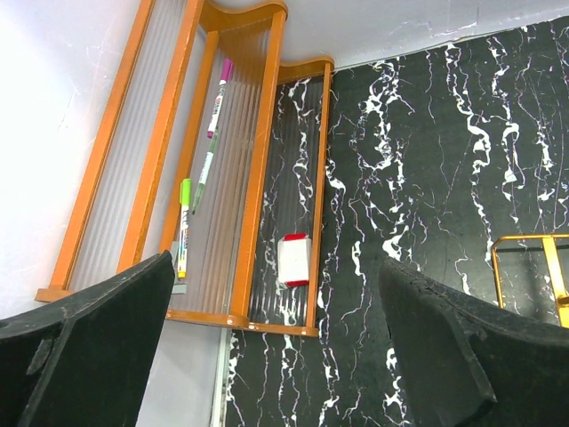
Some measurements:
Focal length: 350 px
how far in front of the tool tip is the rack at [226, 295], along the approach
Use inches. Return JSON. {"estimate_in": 4.8}
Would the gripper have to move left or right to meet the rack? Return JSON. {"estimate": "left"}
